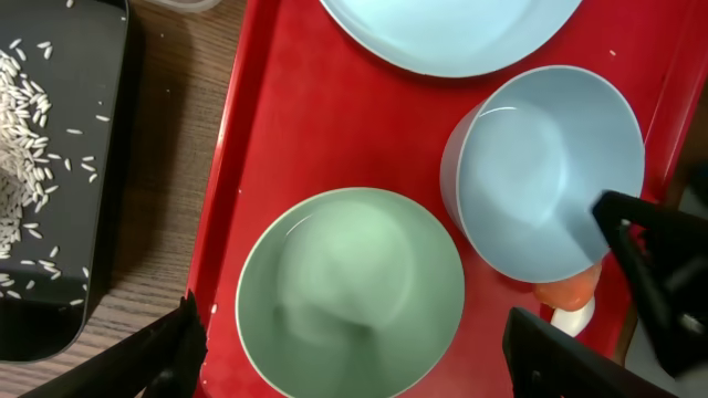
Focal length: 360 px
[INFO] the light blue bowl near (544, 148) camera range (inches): 9.6
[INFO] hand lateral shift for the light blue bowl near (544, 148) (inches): right: 5.1
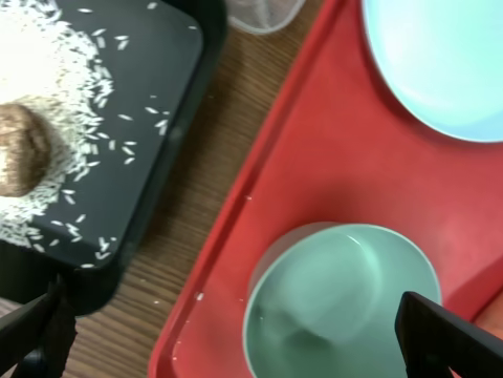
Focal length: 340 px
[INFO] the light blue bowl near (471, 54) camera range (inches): 8.7
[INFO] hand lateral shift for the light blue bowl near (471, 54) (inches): right: 6.1
